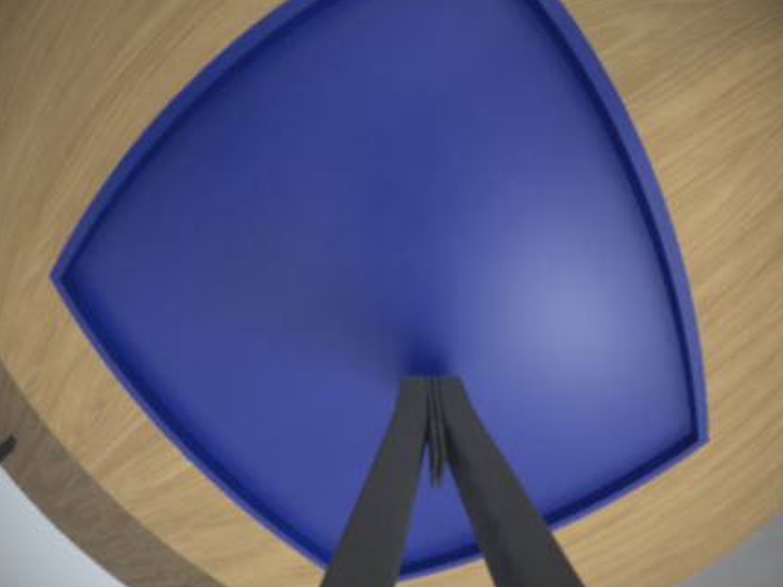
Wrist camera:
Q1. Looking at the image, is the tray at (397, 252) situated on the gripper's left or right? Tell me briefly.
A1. Pretty sure it's left.

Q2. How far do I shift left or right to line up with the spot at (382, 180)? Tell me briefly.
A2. Should be 1.5 centimetres to the left.

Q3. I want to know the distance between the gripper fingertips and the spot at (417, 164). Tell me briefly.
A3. About 7.3 centimetres.

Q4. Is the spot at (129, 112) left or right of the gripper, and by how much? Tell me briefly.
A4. For the spot at (129, 112): 11.1 centimetres to the left.

